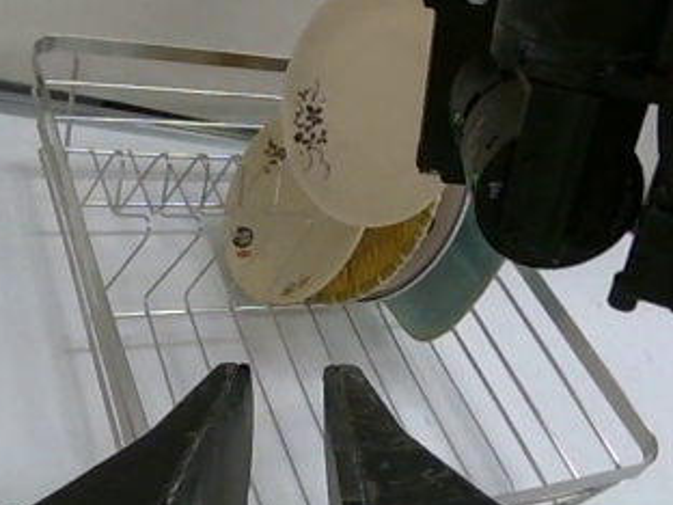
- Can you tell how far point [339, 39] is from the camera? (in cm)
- Roughly 53.5 centimeters.
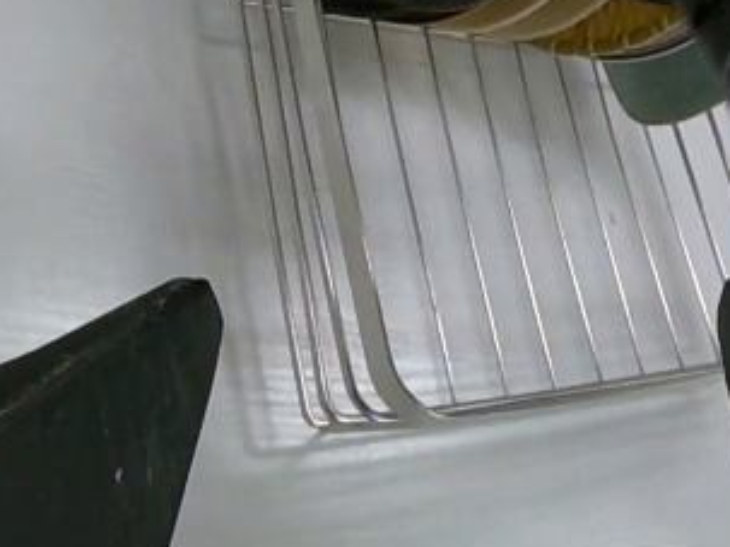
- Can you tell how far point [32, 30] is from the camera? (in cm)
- Roughly 40.1 centimeters.
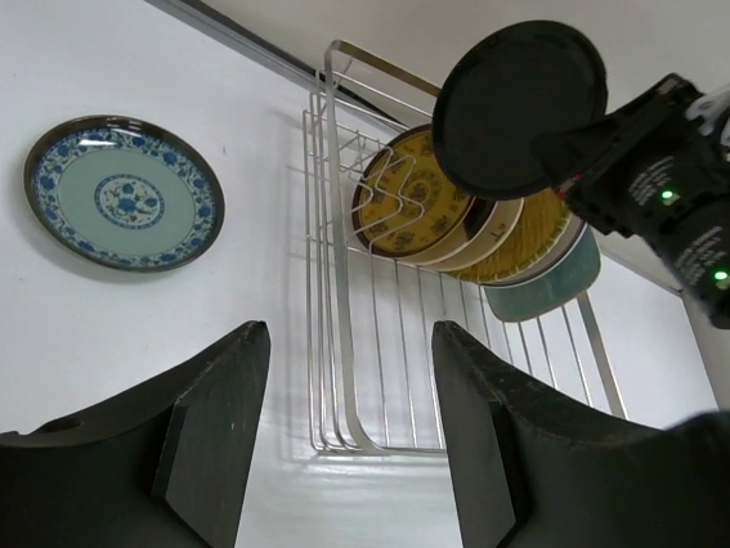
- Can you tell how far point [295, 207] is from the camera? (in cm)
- Roughly 51.4 centimeters.
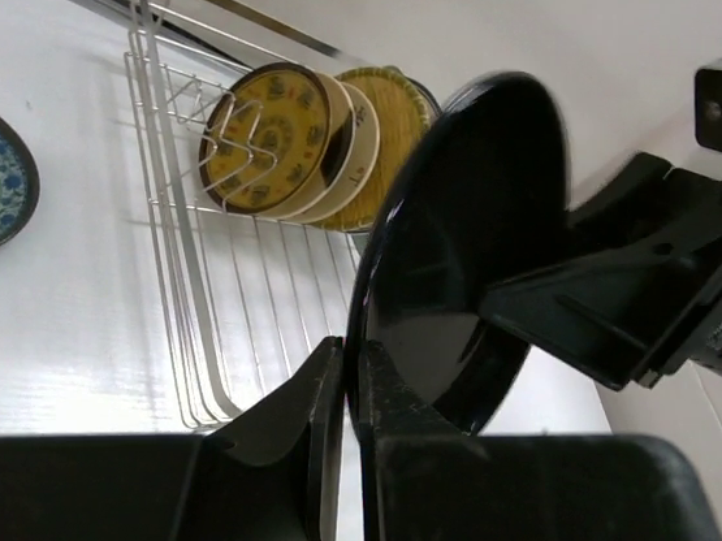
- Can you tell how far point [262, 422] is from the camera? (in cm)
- Roughly 8.5 centimeters.
